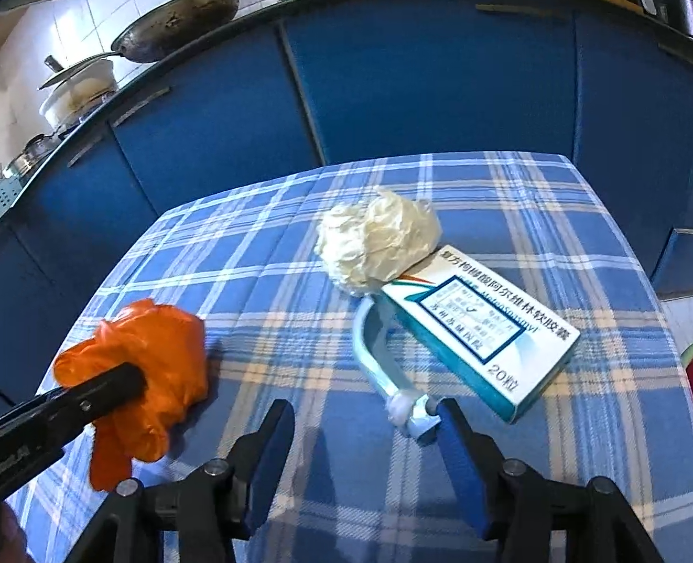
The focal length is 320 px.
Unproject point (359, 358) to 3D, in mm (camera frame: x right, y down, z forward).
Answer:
(6, 34, 139)

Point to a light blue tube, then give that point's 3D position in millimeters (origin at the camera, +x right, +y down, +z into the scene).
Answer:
(382, 375), at (15, 39, 129)

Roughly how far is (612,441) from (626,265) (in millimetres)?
122

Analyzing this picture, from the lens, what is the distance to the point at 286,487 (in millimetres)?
116

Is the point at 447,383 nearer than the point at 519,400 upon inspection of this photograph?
No

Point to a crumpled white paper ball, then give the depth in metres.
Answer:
(377, 246), 0.154 metres

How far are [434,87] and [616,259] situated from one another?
0.393 meters

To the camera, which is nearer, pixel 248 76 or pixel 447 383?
pixel 447 383

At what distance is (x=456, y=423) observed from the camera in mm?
92

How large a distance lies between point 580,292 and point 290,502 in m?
0.184

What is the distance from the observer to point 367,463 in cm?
11.7

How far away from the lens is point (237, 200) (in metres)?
0.362

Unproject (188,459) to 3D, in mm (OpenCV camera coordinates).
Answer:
(-85, 90, 135)

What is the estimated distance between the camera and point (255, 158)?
1.730 ft

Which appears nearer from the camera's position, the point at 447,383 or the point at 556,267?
the point at 447,383

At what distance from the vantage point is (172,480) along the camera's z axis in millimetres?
127

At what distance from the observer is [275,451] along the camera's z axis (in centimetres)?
9.0

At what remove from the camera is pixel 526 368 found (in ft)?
0.357

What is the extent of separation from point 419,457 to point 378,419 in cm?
2.6
